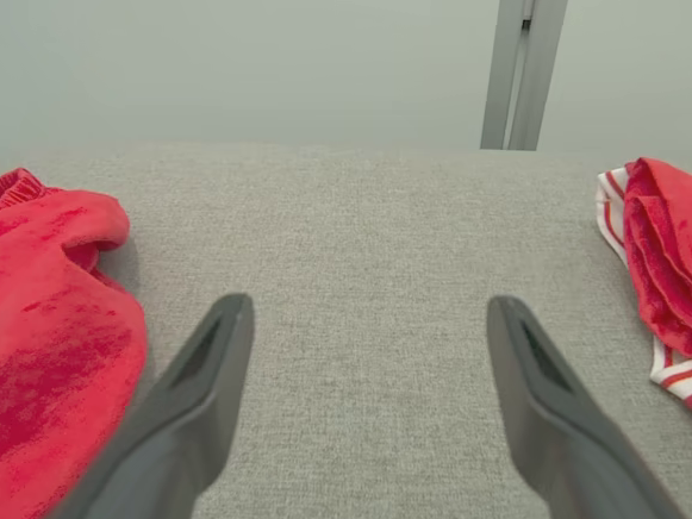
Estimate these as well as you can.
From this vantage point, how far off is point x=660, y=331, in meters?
approximately 0.260 meters
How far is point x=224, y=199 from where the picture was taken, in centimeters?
approximately 39.0 centimeters
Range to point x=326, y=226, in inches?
approximately 14.0 inches
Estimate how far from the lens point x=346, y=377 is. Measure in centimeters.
approximately 25.2 centimeters
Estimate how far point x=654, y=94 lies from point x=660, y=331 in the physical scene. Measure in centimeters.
approximately 61.2 centimeters
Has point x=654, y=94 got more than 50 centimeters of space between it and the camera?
yes
